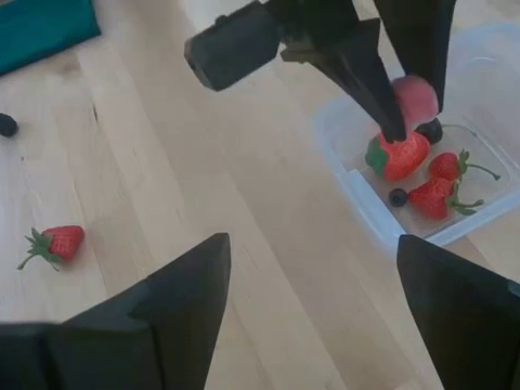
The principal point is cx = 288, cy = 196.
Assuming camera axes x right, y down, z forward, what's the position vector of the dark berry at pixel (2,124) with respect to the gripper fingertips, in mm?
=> (-324, -96, 271)
